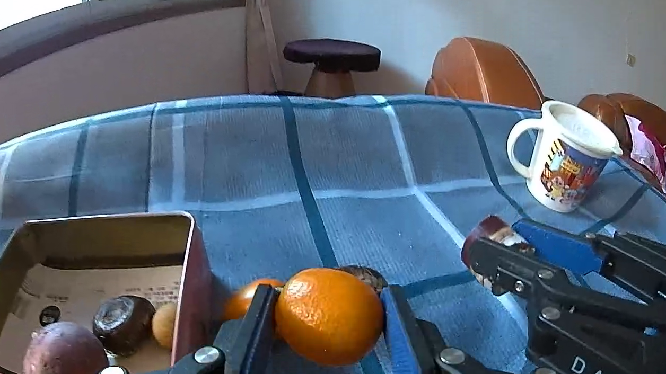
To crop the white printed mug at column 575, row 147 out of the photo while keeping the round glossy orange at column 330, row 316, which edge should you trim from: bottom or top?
top
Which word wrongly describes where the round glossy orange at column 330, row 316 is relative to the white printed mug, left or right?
right
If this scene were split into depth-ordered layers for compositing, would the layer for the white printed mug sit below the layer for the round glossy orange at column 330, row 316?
yes
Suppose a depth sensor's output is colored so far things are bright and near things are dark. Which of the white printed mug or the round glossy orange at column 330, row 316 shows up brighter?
the white printed mug
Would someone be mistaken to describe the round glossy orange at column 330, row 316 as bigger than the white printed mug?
yes
